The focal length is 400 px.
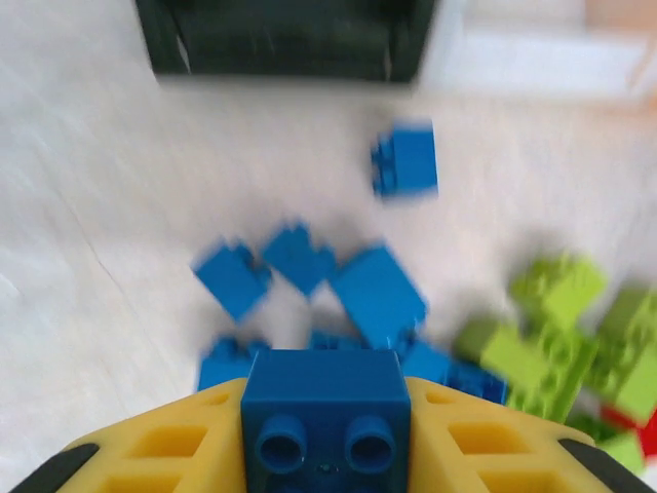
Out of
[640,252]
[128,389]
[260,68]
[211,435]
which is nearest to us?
[211,435]

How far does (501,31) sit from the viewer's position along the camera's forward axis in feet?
0.57

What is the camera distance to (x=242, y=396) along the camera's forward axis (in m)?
0.07

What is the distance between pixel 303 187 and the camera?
210mm

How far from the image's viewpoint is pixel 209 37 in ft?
0.54

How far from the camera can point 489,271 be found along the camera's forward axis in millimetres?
218

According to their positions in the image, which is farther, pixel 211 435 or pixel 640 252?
pixel 640 252

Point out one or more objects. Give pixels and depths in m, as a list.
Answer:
- blue lego (326, 395): 0.075 m

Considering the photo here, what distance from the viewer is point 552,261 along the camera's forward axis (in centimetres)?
20.2

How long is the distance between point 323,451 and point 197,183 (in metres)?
0.16

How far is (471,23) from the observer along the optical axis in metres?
0.17

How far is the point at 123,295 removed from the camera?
0.656 feet

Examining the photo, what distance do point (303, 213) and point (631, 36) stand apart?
17.2 cm

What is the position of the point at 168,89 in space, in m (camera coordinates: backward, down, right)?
(-0.206, -0.081, -0.079)

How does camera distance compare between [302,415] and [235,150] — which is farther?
[235,150]

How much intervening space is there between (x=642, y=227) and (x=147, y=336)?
0.28m

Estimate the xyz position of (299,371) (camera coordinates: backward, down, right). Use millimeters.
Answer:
(-82, 25, -5)

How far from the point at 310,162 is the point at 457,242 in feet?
0.29
